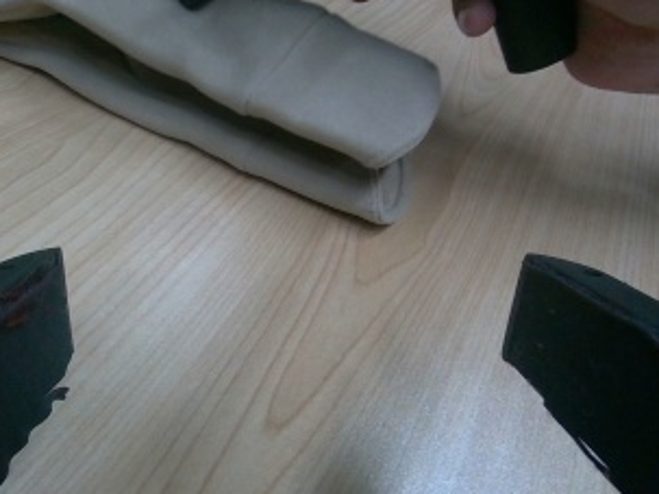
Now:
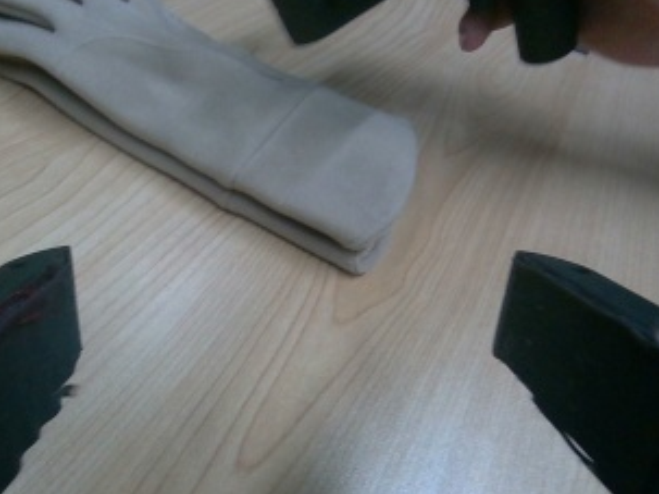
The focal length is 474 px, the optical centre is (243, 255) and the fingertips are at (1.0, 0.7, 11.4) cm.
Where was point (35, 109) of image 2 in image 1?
[47, 93]
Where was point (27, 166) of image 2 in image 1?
[42, 147]
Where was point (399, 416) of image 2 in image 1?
[427, 371]
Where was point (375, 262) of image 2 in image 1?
[395, 222]
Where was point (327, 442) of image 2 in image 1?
[355, 400]
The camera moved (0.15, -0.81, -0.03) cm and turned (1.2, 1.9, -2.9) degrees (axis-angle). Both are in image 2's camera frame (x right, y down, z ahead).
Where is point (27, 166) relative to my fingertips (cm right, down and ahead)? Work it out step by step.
Match in image 1: (42, 147)
Lens distortion: small
With the camera's turn undone = (42, 147) rotated by (-1.2, -1.9, 2.9) degrees = (30, 145)
Disparity in y = 145 - 166 = -21 px
Pixels from centre = 145 - 255 = -110 px
Depth = (focal length · move down - pixels from centre · move ahead) / disparity = (474 · (-0.81) - (-110) · (-0.03)) / (-21) = (-383.94 - 3.3) / (-21) = -387.24 / (-21) = 18.4 cm
Right of the camera = (x - centre x) · depth / focal length = (27 - 243) · 18.4 / 474 = -8.4 cm
Down from the camera = (y - centre y) · depth / focal length = (166 - 255) · 18.4 / 474 = -3.5 cm
From the fingertips = (right, down, depth) - fingertips = (-8.4, -3.5, 18.4) - (1.0, 0.7, 11.4) = (-9.4, -4.2, 7.0) cm
Would the fingertips close on that exact spot? no
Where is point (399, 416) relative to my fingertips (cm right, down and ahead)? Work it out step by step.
Match in image 1: (427, 371)
Lens distortion: small
With the camera's turn undone = (427, 371) rotated by (-1.2, -1.9, 2.9) degrees = (404, 389)
Disparity in y = 389 - 416 = -27 px
Pixels from centre = 389 - 255 = 134 px
Depth = (focal length · move down - pixels from centre · move ahead) / disparity = (474 · (-0.81) - 134 · (-0.03)) / (-27) = (-383.94 - (-4.02)) / (-27) = -379.92 / (-27) = 14.1 cm
Right of the camera = (x - centre x) · depth / focal length = (399 - 243) · 14.1 / 474 = 4.6 cm
Down from the camera = (y - centre y) · depth / focal length = (416 - 255) · 14.1 / 474 = 4.8 cm
From the fingertips = (right, down, depth) - fingertips = (4.6, 4.8, 14.1) - (1.0, 0.7, 11.4) = (3.6, 4.1, 2.7) cm
Would the fingertips close on that exact spot? no
